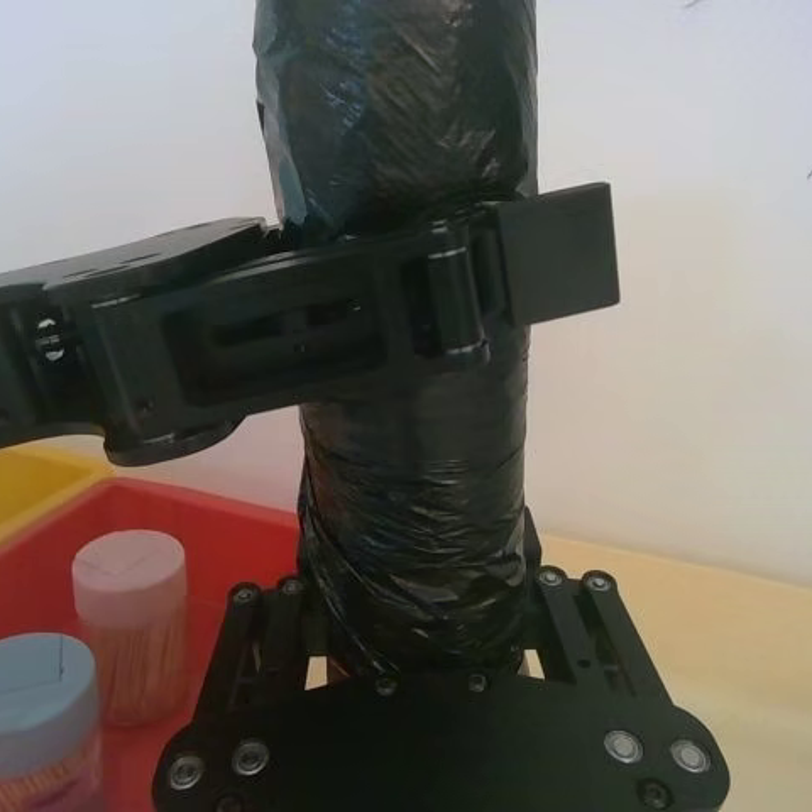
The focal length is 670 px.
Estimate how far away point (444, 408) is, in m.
0.106
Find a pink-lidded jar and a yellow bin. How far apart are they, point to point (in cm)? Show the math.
Pink-lidded jar: at (129, 579), depth ≈ 29.3 cm
Yellow bin: at (12, 486), depth ≈ 43.0 cm
Difference in the image plane ≈ 13.3 cm
Depth difference = 43.0 − 29.3 = 13.7 cm
Straight-line distance = √(difference in the image plane² + depth difference²) = √(13.3² + 13.7²) = 19.1 cm
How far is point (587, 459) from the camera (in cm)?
35.2
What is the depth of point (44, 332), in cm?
9.9
